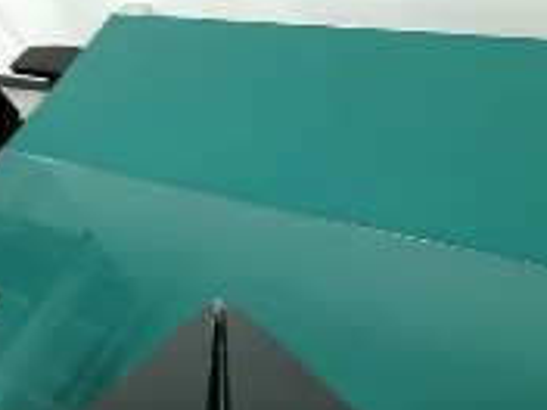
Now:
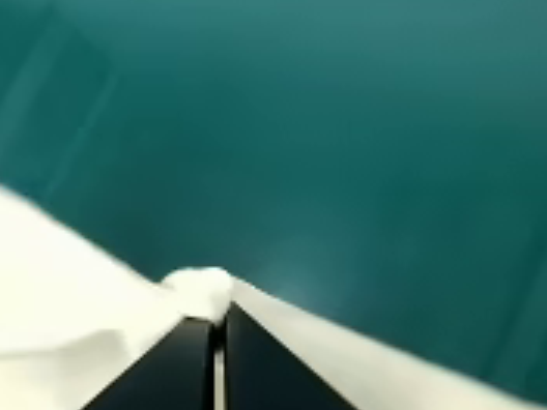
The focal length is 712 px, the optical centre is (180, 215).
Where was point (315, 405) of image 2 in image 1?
on the gripper
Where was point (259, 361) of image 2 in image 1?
on the gripper
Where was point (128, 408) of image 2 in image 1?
on the gripper
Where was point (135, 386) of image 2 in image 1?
on the gripper
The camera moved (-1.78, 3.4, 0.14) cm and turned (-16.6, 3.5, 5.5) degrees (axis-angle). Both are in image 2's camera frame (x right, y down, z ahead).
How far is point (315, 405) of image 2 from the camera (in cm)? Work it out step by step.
Same point in image 1: it moves with the camera, so can't triangulate
Depth by eye ≈ 11.5 cm
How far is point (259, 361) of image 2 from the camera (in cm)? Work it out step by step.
Same point in image 1: it moves with the camera, so can't triangulate
Depth by eye ≈ 13.4 cm
